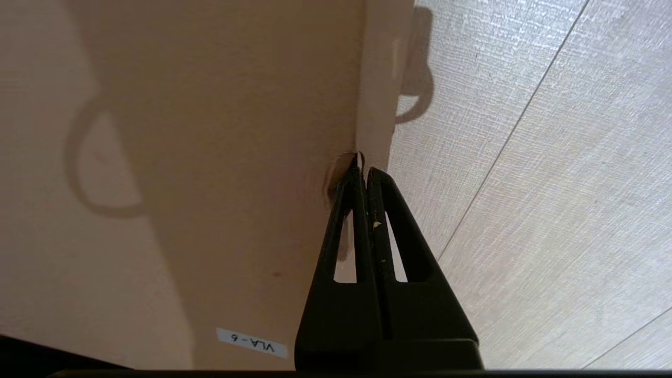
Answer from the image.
So which is further, the spot at (417, 168) or the spot at (418, 51)? Answer: spot at (417, 168)
Estimate the distance between the camera and the spot at (490, 219). Answer in centimetres. Number only. Answer: 25.9
hey which is further back, the spot at (540, 259) or the spot at (563, 28) Answer: spot at (540, 259)
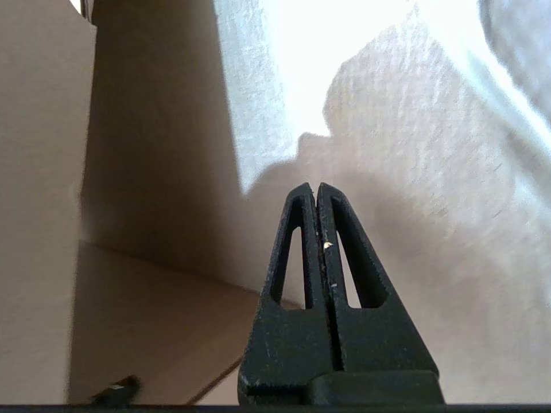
So which is further, the spot at (106, 42) or the spot at (317, 328)? Answer: spot at (106, 42)
Estimate the distance between the camera and the spot at (150, 139). Answer in centimetres. Number only. Answer: 24.7
hey which is further back, the spot at (532, 51) or the spot at (292, 181) Answer: spot at (292, 181)
